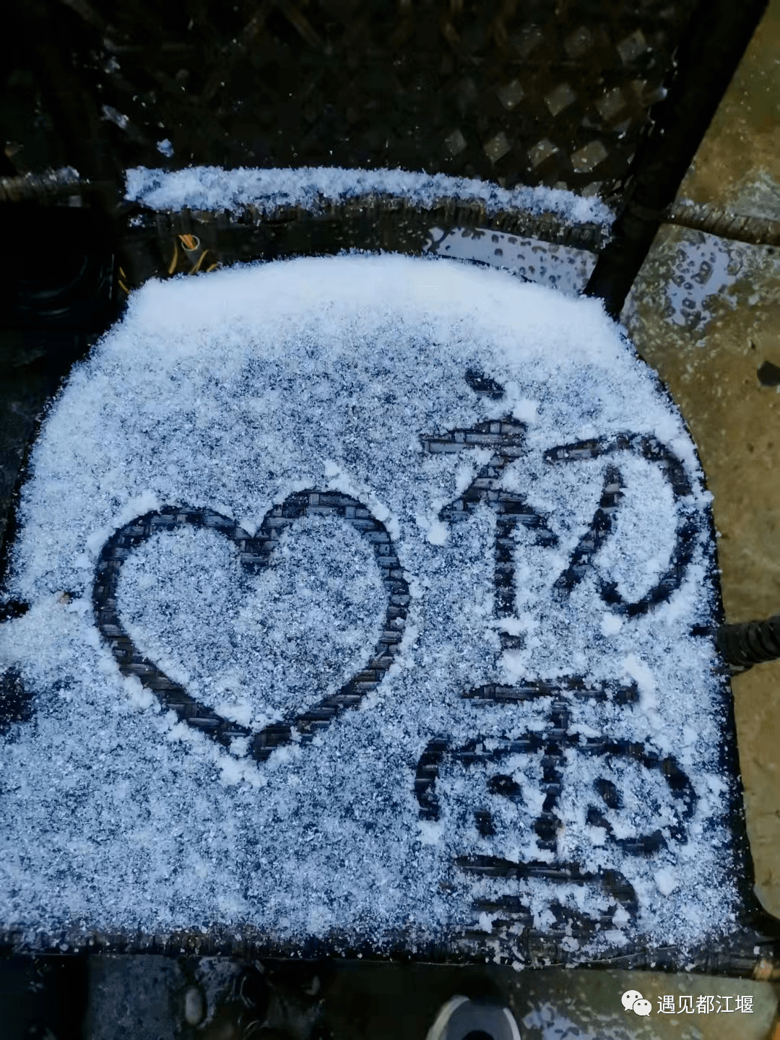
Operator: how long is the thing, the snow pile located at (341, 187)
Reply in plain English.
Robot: 37.0 centimetres or so.
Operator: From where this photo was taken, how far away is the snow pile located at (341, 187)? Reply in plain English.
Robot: The depth is 72.2 centimetres.
